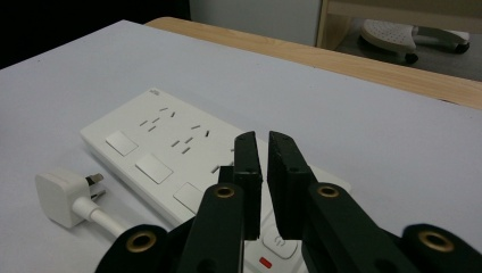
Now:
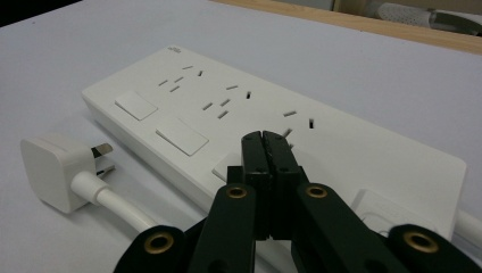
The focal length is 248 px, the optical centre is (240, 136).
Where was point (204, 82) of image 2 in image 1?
[174, 122]
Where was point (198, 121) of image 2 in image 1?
[167, 156]
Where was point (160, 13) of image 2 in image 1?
[148, 50]
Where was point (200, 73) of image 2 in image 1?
[173, 114]
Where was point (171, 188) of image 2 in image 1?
[147, 207]
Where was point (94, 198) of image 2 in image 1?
[89, 216]
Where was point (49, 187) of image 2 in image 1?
[56, 209]
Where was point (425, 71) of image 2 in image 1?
[358, 104]
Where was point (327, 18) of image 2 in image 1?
[292, 51]
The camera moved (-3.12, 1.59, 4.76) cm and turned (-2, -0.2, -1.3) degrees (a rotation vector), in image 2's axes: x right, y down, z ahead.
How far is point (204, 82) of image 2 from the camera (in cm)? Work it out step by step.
In image 1: (174, 122)
Lens distortion: small
Without the rotation = (174, 122) rotated by (2, 0.2, 1.3) degrees = (175, 112)
Shift in y = 112 - 82 = 30 px
Pixels from centre = 112 - 136 = -24 px
Depth = (focal length * move down - pixels from centre * move ahead) / shift = (248 * 1.59 - (-24) * 4.76) / 30 = (394.32 - (-114.24)) / 30 = 508.56 / 30 = 17.0 cm
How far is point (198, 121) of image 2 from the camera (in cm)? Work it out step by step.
In image 1: (167, 156)
Lens distortion: small
Without the rotation = (167, 156) rotated by (2, 0.2, 1.3) degrees = (168, 146)
Shift in x = 168 - 198 = -30 px
Pixels from centre = 168 - 240 = -72 px
Depth = (focal length * move right - pixels from centre * move ahead) / shift = (248 * (-3.12) - (-72) * 4.76) / (-30) = (-773.76 - (-342.72)) / (-30) = -431.04 / (-30) = 14.4 cm
